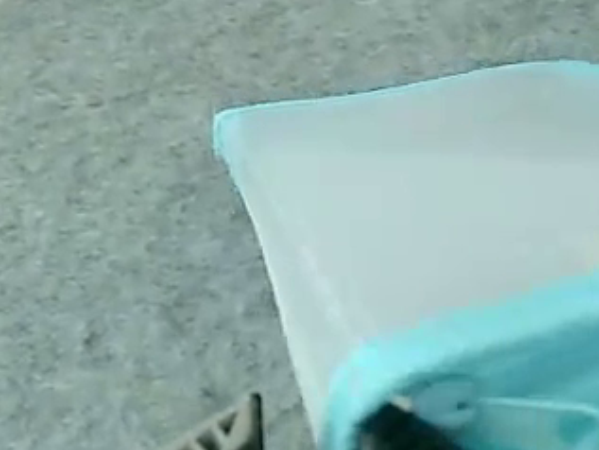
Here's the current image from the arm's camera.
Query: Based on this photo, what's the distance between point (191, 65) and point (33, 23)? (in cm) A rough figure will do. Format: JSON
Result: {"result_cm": 9}
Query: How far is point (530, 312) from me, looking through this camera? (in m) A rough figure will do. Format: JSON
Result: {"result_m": 0.11}
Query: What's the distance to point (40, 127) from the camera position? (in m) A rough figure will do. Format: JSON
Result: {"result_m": 0.36}
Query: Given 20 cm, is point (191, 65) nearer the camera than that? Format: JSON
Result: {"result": false}
